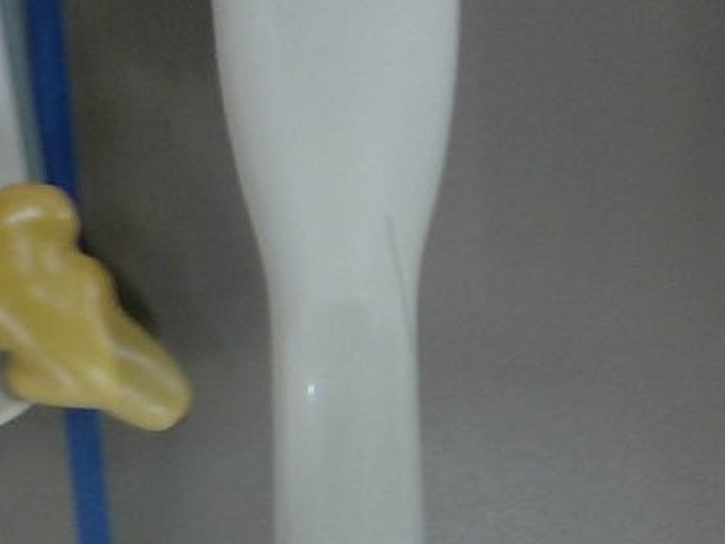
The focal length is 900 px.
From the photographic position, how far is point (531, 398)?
0.293 metres

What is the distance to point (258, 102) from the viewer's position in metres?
0.134

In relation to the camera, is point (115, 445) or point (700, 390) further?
point (700, 390)

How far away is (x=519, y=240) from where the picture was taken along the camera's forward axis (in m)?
0.279

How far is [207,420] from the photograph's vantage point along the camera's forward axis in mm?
272

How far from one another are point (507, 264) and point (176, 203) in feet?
0.334

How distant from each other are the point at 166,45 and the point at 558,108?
0.115m

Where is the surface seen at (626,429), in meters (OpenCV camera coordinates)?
(0.085, 0.051, 0.303)

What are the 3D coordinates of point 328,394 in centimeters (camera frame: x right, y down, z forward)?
(-0.5, 1.8, 13.2)

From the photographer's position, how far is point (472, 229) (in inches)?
10.81

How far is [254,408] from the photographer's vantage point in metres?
0.274

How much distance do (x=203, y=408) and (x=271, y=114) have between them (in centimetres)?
15.6

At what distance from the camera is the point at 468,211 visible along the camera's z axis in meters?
0.273

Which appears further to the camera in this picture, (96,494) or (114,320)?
(96,494)

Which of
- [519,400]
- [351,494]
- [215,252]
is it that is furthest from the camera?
[519,400]

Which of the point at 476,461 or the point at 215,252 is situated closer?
the point at 215,252

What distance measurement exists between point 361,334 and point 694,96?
0.185 meters

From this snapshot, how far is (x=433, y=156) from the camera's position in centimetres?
14.1

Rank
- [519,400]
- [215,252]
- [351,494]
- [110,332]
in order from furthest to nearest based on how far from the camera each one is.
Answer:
[519,400]
[215,252]
[110,332]
[351,494]

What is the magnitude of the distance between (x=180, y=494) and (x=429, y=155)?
175 millimetres

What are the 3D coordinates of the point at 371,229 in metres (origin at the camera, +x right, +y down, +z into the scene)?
(0.001, -0.006, 0.134)

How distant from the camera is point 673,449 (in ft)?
1.014

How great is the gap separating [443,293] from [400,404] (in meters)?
0.144
